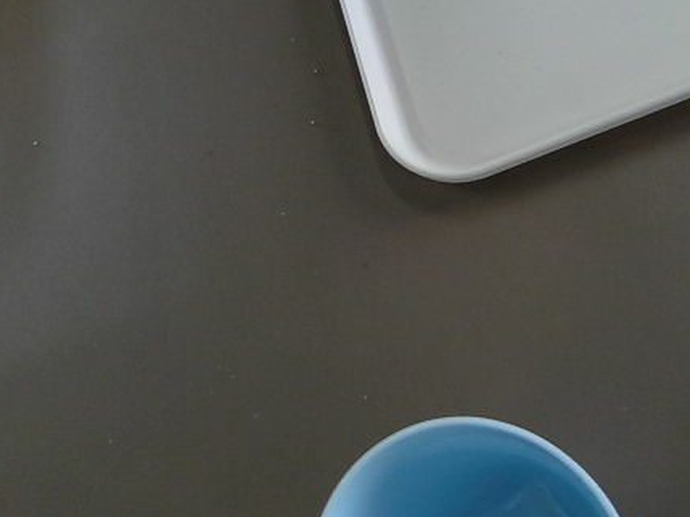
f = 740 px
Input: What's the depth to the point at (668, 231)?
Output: 25.0 centimetres
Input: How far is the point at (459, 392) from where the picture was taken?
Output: 26.4 centimetres
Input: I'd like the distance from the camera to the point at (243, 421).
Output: 29.2 centimetres
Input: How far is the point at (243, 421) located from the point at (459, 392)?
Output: 8.6 centimetres
